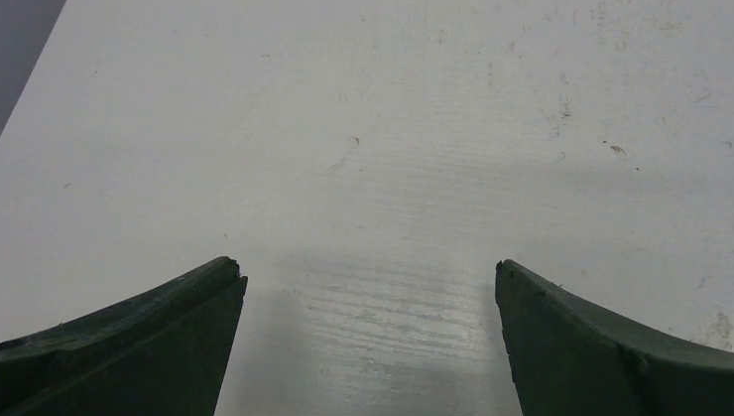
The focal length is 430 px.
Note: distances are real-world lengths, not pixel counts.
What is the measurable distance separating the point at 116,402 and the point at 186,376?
1.15 inches

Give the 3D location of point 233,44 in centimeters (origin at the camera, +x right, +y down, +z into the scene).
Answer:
(-7.3, -8.9, 23.8)

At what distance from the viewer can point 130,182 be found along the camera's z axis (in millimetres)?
215

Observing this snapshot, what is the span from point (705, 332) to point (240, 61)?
0.244 m

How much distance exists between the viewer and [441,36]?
220mm

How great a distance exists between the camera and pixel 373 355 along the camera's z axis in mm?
167

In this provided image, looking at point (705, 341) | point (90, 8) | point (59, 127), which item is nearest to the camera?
point (705, 341)

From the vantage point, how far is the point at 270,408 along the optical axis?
6.53 inches

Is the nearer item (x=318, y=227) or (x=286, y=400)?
(x=286, y=400)

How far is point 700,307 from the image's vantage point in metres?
0.156

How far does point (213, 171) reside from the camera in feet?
0.688

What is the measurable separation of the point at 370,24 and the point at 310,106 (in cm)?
5.8

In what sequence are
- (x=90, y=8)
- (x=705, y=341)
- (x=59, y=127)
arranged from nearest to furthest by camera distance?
(x=705, y=341), (x=59, y=127), (x=90, y=8)

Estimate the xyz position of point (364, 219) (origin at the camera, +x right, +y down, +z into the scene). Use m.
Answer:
(-0.001, 0.005, 0.189)

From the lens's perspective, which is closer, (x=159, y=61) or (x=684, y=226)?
(x=684, y=226)

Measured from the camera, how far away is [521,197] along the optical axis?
183 millimetres

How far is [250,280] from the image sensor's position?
0.186 meters

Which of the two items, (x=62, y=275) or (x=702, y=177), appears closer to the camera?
(x=702, y=177)

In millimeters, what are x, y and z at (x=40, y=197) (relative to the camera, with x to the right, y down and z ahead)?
(-164, -5, 219)

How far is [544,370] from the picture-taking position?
10.0cm

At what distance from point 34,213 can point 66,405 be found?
190 millimetres

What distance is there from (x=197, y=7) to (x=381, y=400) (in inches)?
9.22

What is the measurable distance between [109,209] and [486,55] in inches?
7.85
